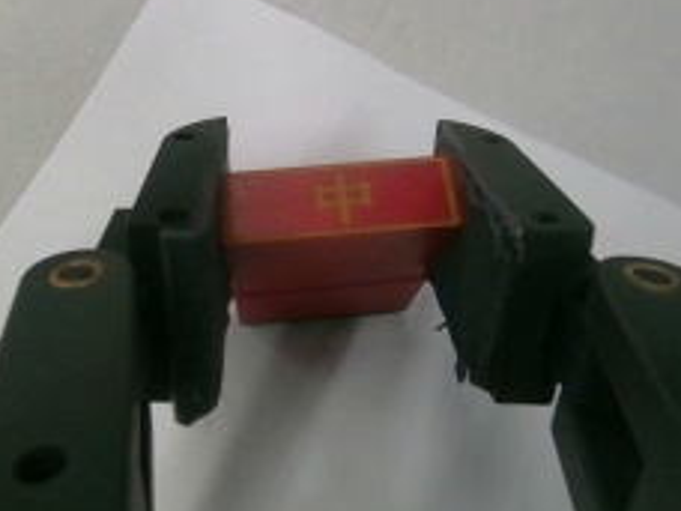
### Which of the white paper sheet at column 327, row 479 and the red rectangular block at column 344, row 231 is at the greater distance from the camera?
the white paper sheet

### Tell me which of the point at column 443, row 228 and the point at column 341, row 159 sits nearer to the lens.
the point at column 443, row 228

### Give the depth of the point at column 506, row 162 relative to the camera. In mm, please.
about 97 mm

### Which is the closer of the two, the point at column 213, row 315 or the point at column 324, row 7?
the point at column 213, row 315

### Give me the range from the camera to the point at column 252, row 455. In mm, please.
about 116 mm

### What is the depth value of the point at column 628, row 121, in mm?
about 141 mm

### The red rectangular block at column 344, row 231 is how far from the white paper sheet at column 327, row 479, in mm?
about 48 mm

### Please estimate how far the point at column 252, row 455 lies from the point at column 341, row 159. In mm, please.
about 61 mm

